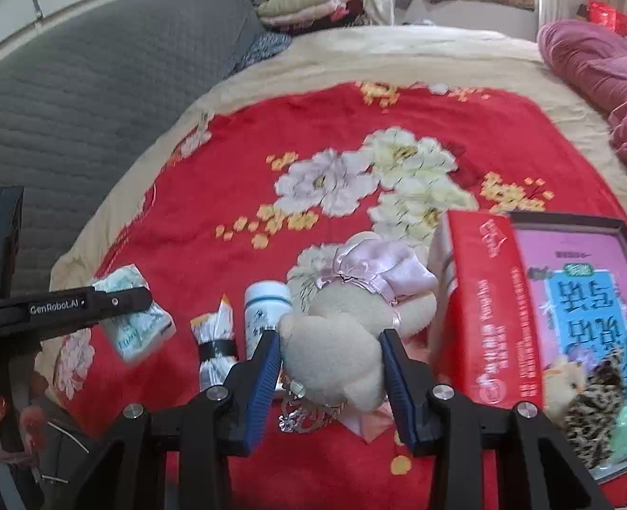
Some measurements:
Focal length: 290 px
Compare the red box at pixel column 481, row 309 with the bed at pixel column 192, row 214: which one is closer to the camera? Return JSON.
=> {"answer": "red box"}
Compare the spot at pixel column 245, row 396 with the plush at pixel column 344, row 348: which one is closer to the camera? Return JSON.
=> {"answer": "spot at pixel column 245, row 396"}
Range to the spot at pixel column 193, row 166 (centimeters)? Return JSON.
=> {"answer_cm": 56.4}
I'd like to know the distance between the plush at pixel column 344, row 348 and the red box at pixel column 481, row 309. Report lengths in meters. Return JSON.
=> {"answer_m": 0.125}
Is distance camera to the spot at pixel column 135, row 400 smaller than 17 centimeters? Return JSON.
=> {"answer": false}
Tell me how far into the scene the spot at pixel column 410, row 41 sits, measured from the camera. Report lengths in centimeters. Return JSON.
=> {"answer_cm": 95.3}
